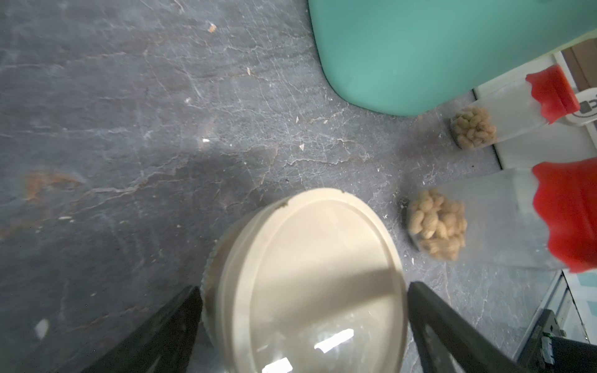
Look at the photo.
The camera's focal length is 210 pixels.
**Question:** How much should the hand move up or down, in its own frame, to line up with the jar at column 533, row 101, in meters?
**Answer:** 0.051 up

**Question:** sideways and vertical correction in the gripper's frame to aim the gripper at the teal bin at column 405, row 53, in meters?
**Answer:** 0.081 right, 0.098 up

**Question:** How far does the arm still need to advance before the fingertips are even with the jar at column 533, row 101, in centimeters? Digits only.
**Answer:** 23.2

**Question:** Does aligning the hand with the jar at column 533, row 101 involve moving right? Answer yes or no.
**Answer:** Yes.

